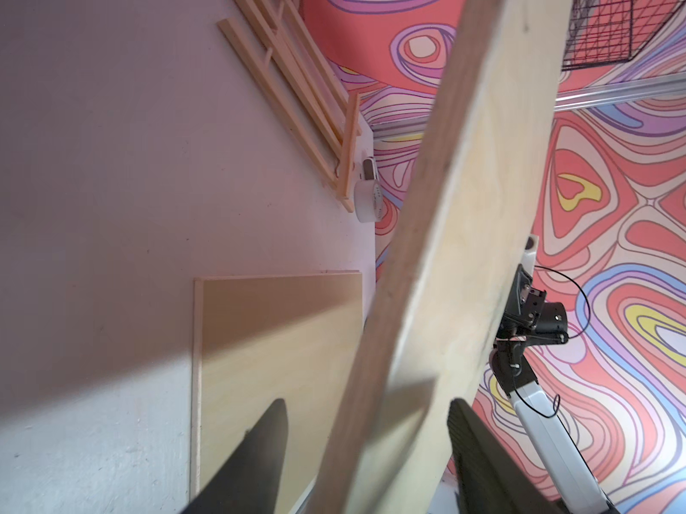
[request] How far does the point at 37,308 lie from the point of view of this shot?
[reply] Its depth is about 18.3 cm.
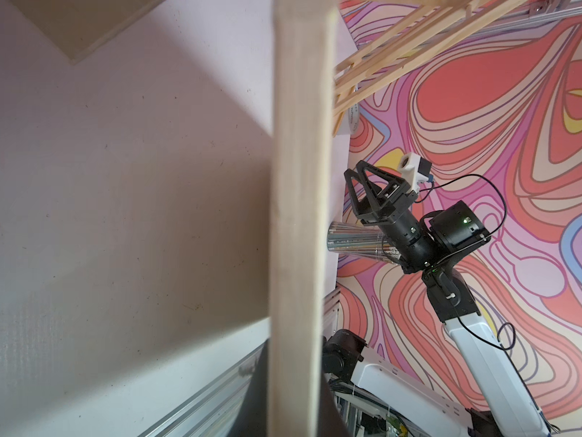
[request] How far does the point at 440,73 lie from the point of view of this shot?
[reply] Its depth is about 69.9 cm.
